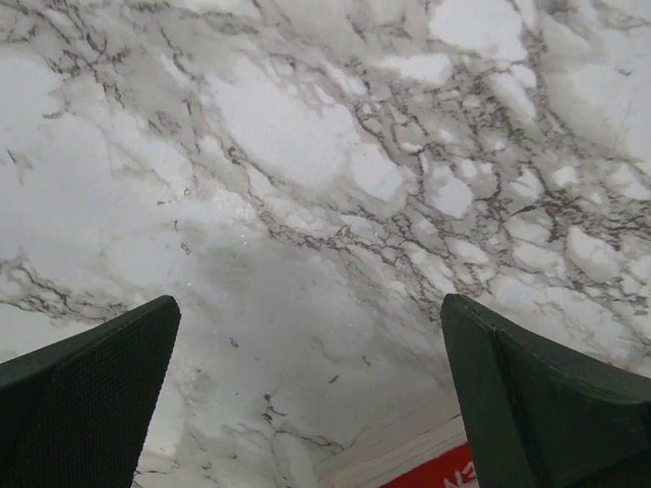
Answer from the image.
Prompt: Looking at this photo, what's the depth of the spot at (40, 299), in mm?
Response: 215 millimetres.

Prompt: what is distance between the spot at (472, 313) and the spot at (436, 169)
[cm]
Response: 13.3 centimetres.

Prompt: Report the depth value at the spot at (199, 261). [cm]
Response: 22.5 centimetres.

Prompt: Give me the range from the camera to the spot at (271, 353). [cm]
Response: 22.8 centimetres.

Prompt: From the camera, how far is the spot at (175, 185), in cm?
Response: 22.4 centimetres.

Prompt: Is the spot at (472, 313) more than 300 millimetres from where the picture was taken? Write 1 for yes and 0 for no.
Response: 0

